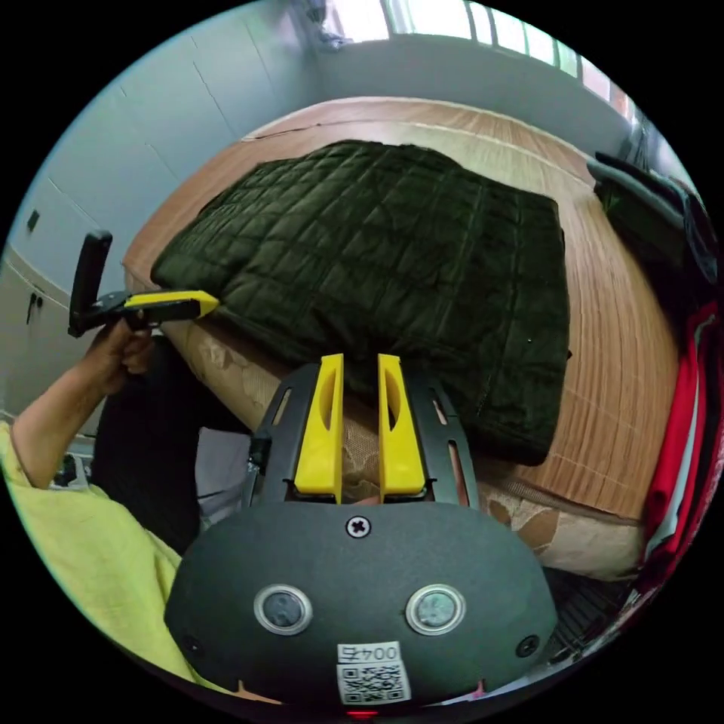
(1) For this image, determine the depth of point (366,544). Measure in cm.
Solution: around 4.2 centimetres
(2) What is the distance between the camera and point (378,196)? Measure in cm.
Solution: around 21.5 centimetres
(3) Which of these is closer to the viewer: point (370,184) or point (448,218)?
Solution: point (448,218)
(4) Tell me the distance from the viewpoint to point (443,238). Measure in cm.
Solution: around 18.5 centimetres
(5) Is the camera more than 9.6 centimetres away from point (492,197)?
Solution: yes
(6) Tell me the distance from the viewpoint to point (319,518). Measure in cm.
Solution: around 4.7 centimetres
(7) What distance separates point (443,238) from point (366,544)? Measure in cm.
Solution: around 24.3 centimetres
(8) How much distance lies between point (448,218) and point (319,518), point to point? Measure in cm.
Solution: around 27.4 centimetres
